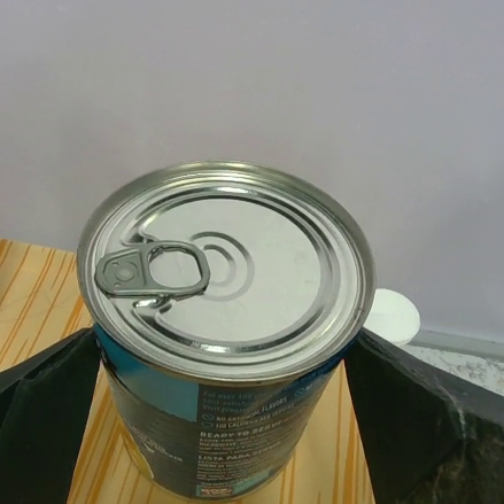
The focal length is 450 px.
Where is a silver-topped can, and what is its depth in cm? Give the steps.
Position in the image: (226, 274)
Edge pixels: (105, 360), (373, 282)
Apparent size = √((373 − 105)² + (360 − 282)²) = 279 px
Physical size ≈ 7.6 cm
Distance = focal length × physical size / apparent size = 450 × 7.6 / 279 = 12.3 cm
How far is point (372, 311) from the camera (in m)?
0.242
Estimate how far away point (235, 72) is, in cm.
41.6
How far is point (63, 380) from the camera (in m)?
0.115
